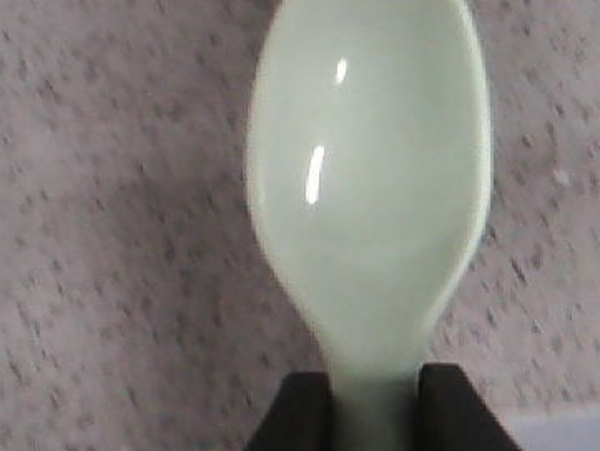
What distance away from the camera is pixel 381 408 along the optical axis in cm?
10.8

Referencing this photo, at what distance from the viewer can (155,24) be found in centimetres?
22.9

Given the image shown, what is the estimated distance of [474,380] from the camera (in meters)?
0.220

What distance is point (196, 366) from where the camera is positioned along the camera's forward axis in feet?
0.748

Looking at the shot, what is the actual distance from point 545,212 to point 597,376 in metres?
0.046

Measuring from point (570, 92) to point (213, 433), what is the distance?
134 millimetres

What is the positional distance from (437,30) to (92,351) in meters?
0.153

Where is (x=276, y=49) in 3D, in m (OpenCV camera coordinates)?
(-0.003, -0.025, 0.118)

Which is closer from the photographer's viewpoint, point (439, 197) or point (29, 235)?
point (439, 197)

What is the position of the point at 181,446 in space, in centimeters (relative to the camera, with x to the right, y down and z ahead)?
(-3.2, 6.0, 22.8)

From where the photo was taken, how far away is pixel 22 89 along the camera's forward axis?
232mm

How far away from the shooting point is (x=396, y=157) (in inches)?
4.20

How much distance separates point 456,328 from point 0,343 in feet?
0.407

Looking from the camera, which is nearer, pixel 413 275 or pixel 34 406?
pixel 413 275

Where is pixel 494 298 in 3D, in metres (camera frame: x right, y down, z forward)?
(0.053, 0.020, 0.220)

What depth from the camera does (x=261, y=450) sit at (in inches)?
3.67

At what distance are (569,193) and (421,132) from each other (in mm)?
125

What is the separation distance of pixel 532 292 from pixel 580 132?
0.149 feet

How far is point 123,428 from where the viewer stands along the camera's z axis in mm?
230

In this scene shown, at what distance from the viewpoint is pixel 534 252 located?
219 mm
